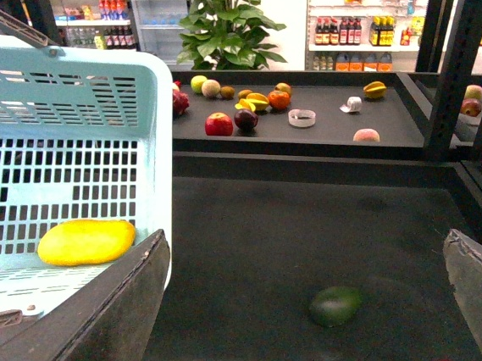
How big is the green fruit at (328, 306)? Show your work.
Actual span ≈ 7.8 cm
Edges: (309, 306), (358, 306)
Span in pixels = 358 - 309 = 49 px
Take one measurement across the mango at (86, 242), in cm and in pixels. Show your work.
Actual span ≈ 6.2 cm
Edges: (86, 219), (86, 263)
Span in pixels = 263 - 219 = 44 px
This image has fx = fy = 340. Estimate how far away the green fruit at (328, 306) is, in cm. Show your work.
Distance from the camera = focal length * actual span / span in pixels = 340 * 7.8 / 49 = 54.1 cm
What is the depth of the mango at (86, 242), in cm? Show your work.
Distance from the camera = focal length * actual span / span in pixels = 340 * 6.2 / 44 = 47.9 cm
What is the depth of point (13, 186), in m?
0.502
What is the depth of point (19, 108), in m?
0.460
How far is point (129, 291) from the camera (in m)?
0.076
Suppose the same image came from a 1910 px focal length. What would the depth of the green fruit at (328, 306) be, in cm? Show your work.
Distance from the camera = focal length * actual span / span in pixels = 1910 * 7.8 / 49 = 304.0 cm
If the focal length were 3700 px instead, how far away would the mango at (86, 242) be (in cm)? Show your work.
Distance from the camera = focal length * actual span / span in pixels = 3700 * 6.2 / 44 = 521.4 cm
